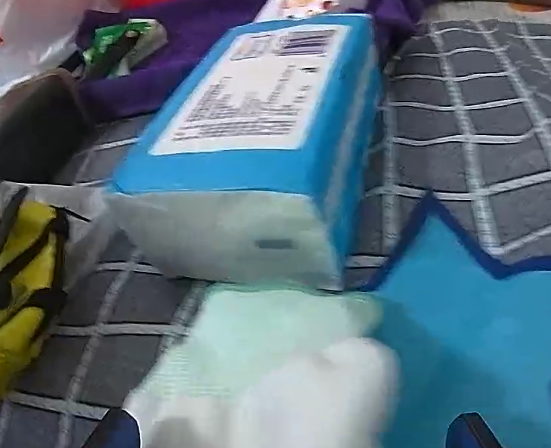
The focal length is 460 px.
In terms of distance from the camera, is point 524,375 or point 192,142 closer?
point 524,375

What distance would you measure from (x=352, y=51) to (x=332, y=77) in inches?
1.21

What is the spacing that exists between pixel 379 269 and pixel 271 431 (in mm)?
94

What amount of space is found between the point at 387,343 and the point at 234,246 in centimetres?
6.8

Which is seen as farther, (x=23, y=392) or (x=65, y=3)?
(x=65, y=3)

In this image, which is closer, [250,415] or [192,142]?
[250,415]

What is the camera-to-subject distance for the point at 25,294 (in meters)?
0.20

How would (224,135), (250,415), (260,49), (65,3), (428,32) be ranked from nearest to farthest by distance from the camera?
1. (250,415)
2. (224,135)
3. (260,49)
4. (428,32)
5. (65,3)

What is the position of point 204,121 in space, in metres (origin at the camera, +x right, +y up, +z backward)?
(-0.030, 0.044, -0.189)

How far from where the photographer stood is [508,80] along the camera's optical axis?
262mm

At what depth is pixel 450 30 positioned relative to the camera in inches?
12.99

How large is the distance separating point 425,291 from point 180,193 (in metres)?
0.10

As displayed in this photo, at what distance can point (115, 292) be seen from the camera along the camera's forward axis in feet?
0.69

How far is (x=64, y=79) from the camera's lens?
0.32 meters

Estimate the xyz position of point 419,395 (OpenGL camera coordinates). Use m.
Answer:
(0.047, -0.055, -0.137)

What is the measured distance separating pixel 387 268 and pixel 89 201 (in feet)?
0.63

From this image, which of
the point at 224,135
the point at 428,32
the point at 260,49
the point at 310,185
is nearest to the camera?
the point at 310,185

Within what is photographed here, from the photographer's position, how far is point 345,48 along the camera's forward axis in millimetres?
215

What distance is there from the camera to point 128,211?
0.18 meters

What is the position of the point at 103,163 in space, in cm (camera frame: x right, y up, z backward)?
(-12.1, 4.5, -31.0)

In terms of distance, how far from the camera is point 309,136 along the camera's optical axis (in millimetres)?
166

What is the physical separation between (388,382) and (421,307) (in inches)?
2.38

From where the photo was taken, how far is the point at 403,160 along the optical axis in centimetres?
22.7
